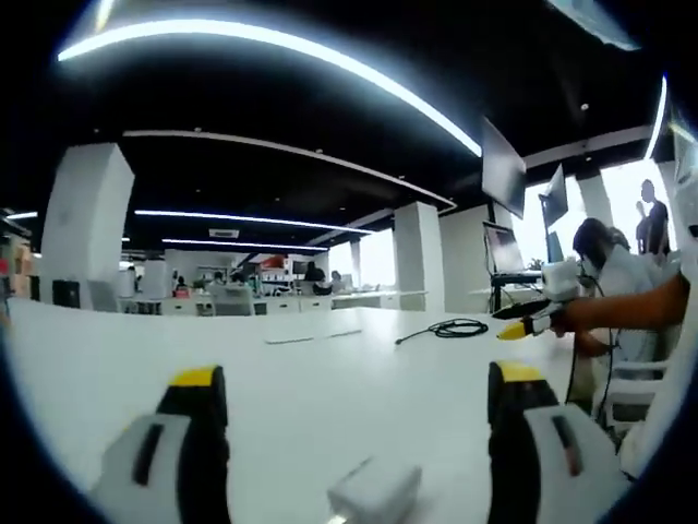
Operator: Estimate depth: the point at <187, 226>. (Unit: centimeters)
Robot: 468.0 cm
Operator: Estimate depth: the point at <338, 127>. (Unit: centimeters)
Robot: 250.9 cm
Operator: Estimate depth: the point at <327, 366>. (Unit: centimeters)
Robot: 37.9 cm
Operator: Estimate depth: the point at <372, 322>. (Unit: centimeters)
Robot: 83.7 cm
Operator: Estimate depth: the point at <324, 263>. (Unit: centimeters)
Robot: 655.4 cm
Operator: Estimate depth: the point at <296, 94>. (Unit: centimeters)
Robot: 188.3 cm
